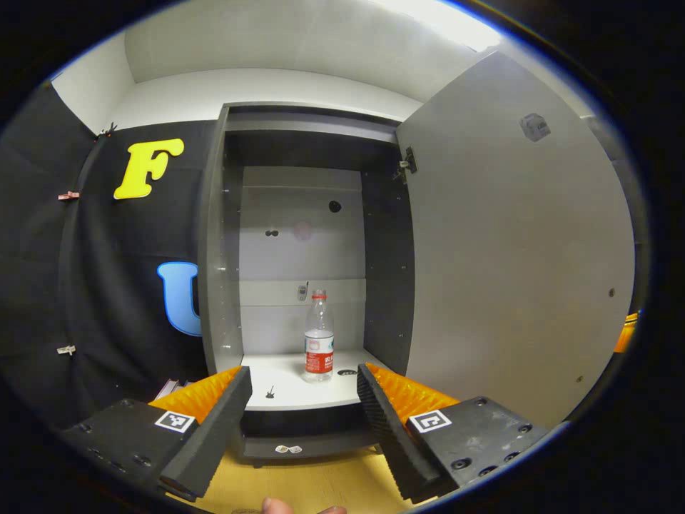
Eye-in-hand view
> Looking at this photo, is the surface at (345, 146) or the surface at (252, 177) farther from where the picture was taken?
The surface at (252, 177).
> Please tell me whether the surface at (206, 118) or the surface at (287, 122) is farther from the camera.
The surface at (206, 118).
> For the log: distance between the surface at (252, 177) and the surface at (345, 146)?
0.286 m.
